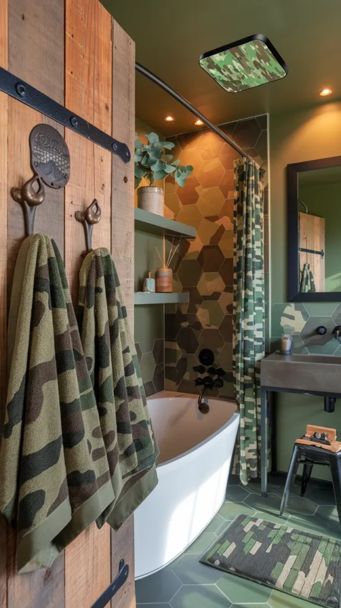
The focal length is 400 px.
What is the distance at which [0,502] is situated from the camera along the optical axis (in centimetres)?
69

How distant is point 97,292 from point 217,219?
2.49 meters

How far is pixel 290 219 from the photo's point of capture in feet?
9.94

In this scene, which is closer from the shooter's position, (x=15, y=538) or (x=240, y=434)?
(x=15, y=538)

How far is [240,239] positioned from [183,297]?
604mm

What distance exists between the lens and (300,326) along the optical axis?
301 centimetres

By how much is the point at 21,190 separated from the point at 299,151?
8.99 ft

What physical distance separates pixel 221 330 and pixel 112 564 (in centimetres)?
233

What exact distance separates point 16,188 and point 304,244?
2598 millimetres

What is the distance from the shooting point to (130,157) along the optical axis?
3.83ft

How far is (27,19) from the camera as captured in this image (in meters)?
0.79

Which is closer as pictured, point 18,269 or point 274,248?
point 18,269

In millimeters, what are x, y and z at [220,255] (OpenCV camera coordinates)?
(413, -399, 3270)

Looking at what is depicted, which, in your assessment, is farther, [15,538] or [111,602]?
[111,602]

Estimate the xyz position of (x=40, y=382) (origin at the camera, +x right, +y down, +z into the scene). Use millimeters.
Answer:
(-240, 144, 734)

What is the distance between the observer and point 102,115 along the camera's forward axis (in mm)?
1042

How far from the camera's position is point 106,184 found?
1058 millimetres

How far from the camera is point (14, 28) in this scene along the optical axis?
766mm

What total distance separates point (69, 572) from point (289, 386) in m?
1.92

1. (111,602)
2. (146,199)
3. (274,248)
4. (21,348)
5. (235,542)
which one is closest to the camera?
(21,348)

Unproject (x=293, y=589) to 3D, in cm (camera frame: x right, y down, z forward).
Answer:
(57, 132, 184)

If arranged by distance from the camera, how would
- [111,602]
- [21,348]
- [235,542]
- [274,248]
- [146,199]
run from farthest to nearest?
1. [274,248]
2. [146,199]
3. [235,542]
4. [111,602]
5. [21,348]

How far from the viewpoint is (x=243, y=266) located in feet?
9.14
